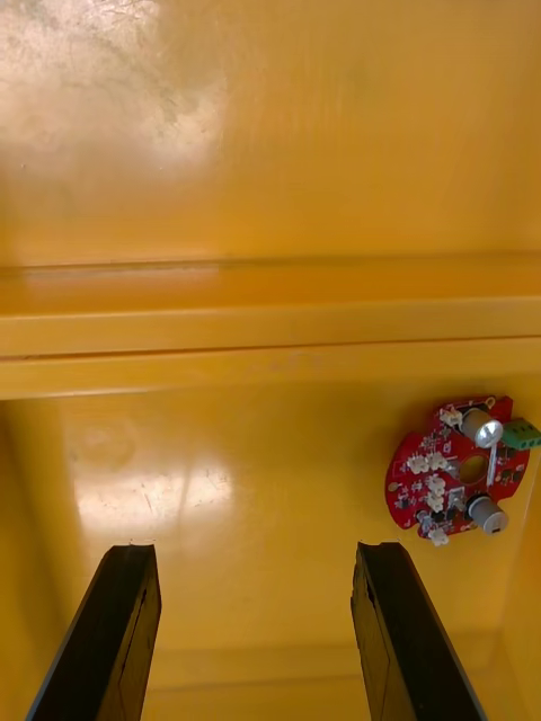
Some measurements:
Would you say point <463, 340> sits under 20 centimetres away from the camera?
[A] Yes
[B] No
A
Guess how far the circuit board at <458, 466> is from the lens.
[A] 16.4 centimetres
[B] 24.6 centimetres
B
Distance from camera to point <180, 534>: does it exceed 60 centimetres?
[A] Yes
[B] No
B
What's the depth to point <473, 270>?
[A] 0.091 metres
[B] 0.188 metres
B
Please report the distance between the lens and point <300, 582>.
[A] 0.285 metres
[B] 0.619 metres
A
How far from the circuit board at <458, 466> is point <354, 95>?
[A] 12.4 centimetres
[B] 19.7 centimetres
B
